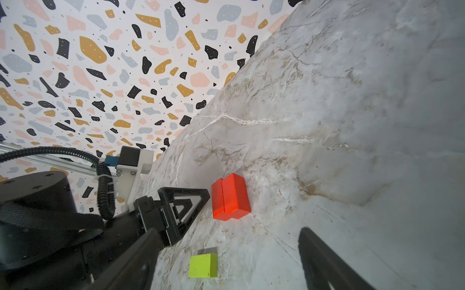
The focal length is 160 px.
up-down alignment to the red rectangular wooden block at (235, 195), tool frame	Down by 0.094 m.
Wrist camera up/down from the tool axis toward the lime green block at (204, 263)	Down.
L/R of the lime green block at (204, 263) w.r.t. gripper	Left.
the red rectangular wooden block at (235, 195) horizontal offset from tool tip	Right by 0.011 m.
